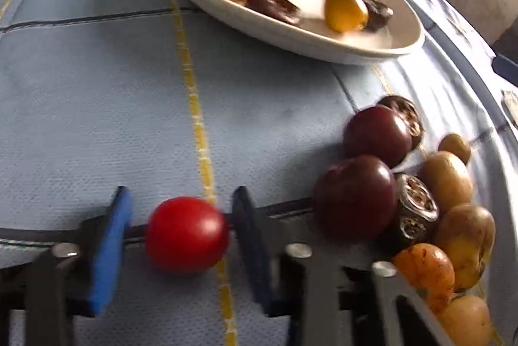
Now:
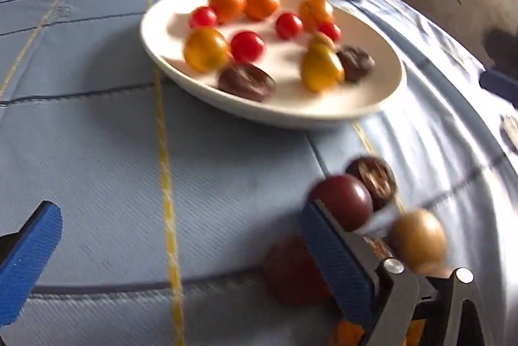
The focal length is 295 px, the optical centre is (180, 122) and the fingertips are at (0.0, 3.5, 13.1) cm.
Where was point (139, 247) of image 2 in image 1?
[170, 178]
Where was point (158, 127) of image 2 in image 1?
[180, 50]
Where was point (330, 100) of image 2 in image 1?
[354, 42]
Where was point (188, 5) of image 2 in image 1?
out of view
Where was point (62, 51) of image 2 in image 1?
out of view
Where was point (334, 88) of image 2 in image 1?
[355, 32]
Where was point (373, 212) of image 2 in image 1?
[410, 149]
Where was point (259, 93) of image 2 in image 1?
[291, 21]
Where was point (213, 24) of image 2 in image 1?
out of view
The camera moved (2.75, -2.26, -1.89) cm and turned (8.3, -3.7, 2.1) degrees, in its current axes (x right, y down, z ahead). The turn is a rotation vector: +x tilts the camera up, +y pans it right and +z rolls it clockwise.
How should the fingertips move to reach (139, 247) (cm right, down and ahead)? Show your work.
Same point in image 1: (170, 178)
Lens distortion: small
With the camera's turn undone = (170, 178) rotated by (-8.3, 3.7, -2.1) degrees = (192, 224)
Disparity in x = 192 - 139 = 53 px
Pixels from centre = 192 - 180 = 12 px
Depth = (focal length * move right - pixels from centre * move ahead) / disparity = (295 * 2.75 - 12 * (-1.89)) / 53 = (811.25 - (-22.68)) / 53 = 833.93 / 53 = 15.7 cm
Right of the camera: about -2.4 cm
Down from the camera: about 7.1 cm
Offset = (right, down, depth) - fingertips = (-2.4, 7.1, 15.7) - (0.0, 3.5, 13.1) = (-2.4, 3.6, 2.6) cm
If I closed now, would that point be between the fingertips? no
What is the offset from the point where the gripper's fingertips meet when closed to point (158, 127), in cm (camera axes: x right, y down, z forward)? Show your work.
Same point in image 1: (180, 50)
Lens distortion: small
With the camera's turn undone = (180, 50) rotated by (-8.3, 3.7, -2.1) degrees = (197, 94)
Disparity in x = 197 - 158 = 39 px
Pixels from centre = 197 - 180 = 17 px
Depth = (focal length * move right - pixels from centre * move ahead) / disparity = (295 * 2.75 - 17 * (-1.89)) / 39 = (811.25 - (-32.13)) / 39 = 843.38 / 39 = 21.6 cm
Right of the camera = (x - centre x) * depth / focal length = (158 - 180) * 21.6 / 295 = -1.6 cm
Down from the camera = (y - centre y) * depth / focal length = (127 - 122) * 21.6 / 295 = 0.4 cm
Offset = (right, down, depth) - fingertips = (-1.6, 0.4, 21.6) - (0.0, 3.5, 13.1) = (-1.6, -3.1, 8.5) cm
If I closed now, would that point be between the fingertips? no
